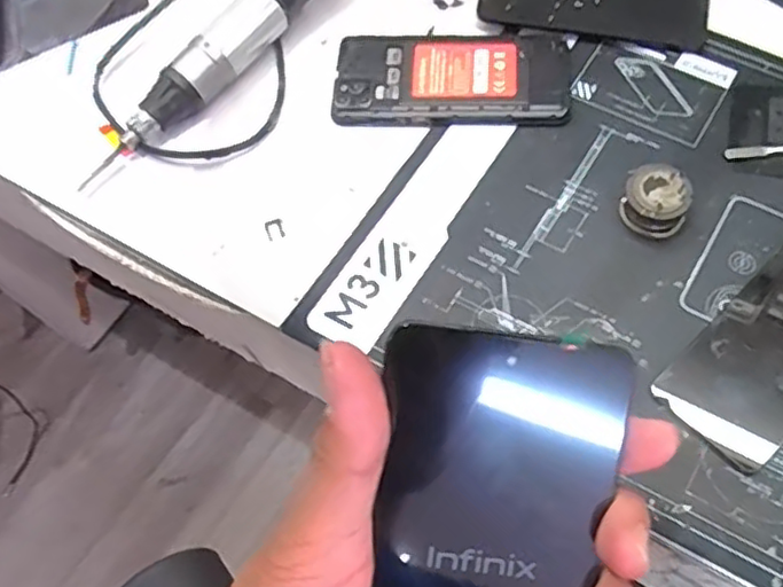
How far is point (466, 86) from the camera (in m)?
0.464
